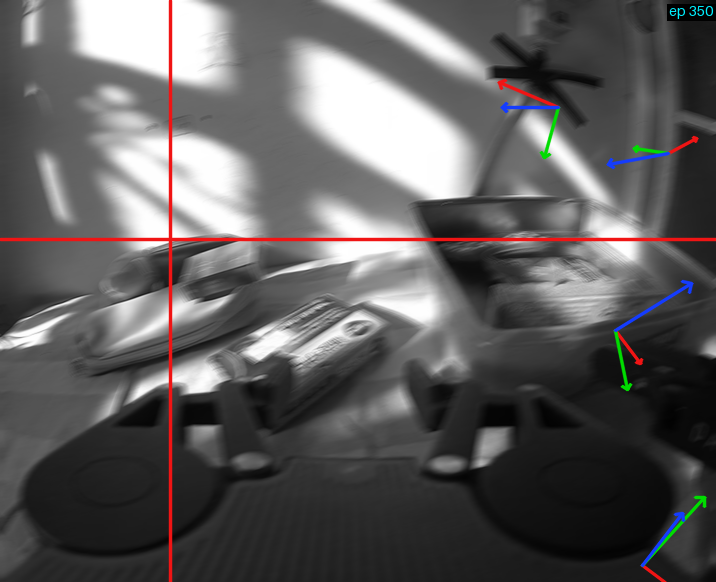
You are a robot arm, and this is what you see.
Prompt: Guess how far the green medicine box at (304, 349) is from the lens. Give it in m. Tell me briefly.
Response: I'd estimate 0.245 m.

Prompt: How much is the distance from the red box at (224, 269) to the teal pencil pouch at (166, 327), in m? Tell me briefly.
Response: It comes to 0.086 m.

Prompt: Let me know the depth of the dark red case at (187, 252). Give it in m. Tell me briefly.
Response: Estimated at 0.369 m.

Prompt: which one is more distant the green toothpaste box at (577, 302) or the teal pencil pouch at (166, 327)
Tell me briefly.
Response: Probably the teal pencil pouch.

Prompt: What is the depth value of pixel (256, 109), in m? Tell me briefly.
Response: It's roughly 0.356 m from the lens.

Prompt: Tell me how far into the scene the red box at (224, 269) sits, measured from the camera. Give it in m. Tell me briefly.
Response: The depth is 0.321 m.

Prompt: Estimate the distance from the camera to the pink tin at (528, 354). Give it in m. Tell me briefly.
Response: About 0.177 m from the camera.

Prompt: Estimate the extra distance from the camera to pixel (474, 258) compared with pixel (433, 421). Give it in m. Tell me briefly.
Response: Close to 0.264 m.

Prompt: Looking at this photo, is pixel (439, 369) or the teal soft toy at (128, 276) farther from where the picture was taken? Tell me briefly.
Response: It's the teal soft toy at (128, 276).

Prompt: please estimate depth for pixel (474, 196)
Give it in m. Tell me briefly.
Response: Its depth is about 0.448 m.

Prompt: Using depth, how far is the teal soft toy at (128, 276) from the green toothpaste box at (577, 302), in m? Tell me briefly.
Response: They're about 0.463 m apart.

